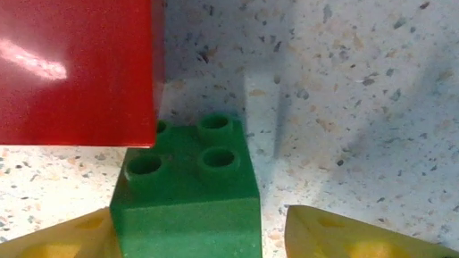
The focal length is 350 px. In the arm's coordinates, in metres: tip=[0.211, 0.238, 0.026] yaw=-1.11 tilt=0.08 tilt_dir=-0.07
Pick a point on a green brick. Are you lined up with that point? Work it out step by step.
Green brick: pixel (188, 224)
Spot straight below the gripper: (208, 223)
Offset right in the image ~ -0.005 m
Offset up in the image ~ 0.012 m
Image right, in the arm's axes = (cos(yaw), sin(yaw)) = (cos(-1.11), sin(-1.11)) = (0.445, -0.896)
Image up, in the arm's axes = (-sin(yaw), cos(yaw)) = (0.896, 0.445)
Move = offset right * image right + offset up * image up = -0.005 * (0.445, -0.896) + 0.012 * (0.896, 0.445) = (0.009, 0.010) m
New position = tip + move = (0.211, 0.238) + (0.009, 0.010) = (0.220, 0.248) m
Distance to move = sqrt(0.009**2 + 0.010**2) = 0.013 m
Lined up (within 0.02 m)? 0.013 < 0.02, so yes
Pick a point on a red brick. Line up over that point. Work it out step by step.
Red brick: pixel (59, 28)
Spot straight below the gripper: (208, 223)
Offset right in the image ~ -0.025 m
Offset up in the image ~ 0.056 m
Image right, in the arm's axes = (cos(yaw), sin(yaw)) = (cos(-1.11), sin(-1.11)) = (0.445, -0.896)
Image up, in the arm's axes = (-sin(yaw), cos(yaw)) = (0.896, 0.445)
Move = offset right * image right + offset up * image up = -0.025 * (0.445, -0.896) + 0.056 * (0.896, 0.445) = (0.039, 0.047) m
New position = tip + move = (0.211, 0.238) + (0.039, 0.047) = (0.250, 0.285) m
Distance to move = sqrt(0.039**2 + 0.047**2) = 0.061 m
Lined up to begin with (within 0.02 m)? 0.061 >= 0.02, so no
